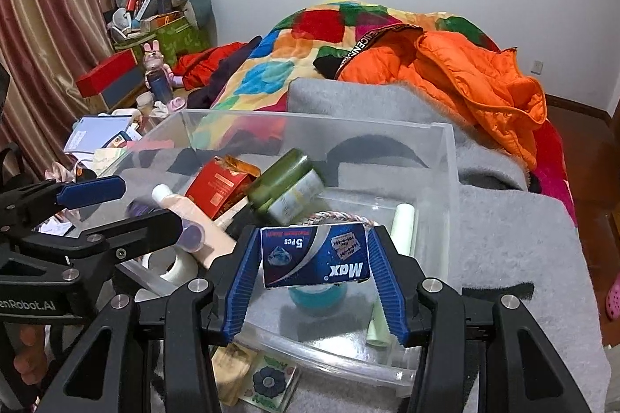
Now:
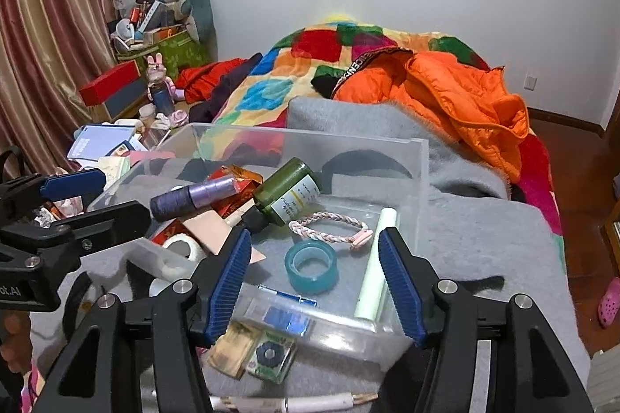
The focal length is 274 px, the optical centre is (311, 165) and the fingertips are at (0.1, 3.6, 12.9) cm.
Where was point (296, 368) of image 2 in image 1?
[300, 396]
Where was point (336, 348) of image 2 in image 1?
[345, 373]
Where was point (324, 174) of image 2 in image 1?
[329, 163]
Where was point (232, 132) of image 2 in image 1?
[230, 118]
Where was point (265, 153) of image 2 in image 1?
[264, 139]
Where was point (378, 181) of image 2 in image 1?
[390, 171]
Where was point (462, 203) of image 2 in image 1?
[484, 196]
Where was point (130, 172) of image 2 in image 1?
[118, 165]
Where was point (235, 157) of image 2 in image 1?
[232, 145]
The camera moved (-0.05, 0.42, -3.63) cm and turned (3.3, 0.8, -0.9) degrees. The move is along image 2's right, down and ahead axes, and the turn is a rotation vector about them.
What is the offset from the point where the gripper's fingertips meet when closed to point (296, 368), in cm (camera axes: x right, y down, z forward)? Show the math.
Same point in image 1: (300, 396)
Lens distortion: too large to triangulate
Estimated depth ~ 14.3 cm
Right of the camera ~ -1.0 cm
Down from the camera ~ 13.3 cm
Offset = (right, down, depth) - fingertips = (-1.0, 13.3, 14.3) - (0.1, 3.6, 12.9) = (-1.1, 9.7, 1.4) cm
Between the fingers? no
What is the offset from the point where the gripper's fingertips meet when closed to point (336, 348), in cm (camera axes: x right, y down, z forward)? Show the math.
Same point in image 1: (345, 373)
Lens distortion: too large to triangulate
Estimated depth ~ 14.8 cm
Right of the camera ~ 1.6 cm
Down from the camera ~ 11.9 cm
Offset = (right, down, depth) - fingertips = (1.6, 11.9, 14.8) - (0.1, 3.6, 12.9) = (1.5, 8.3, 1.9) cm
Between the fingers? no
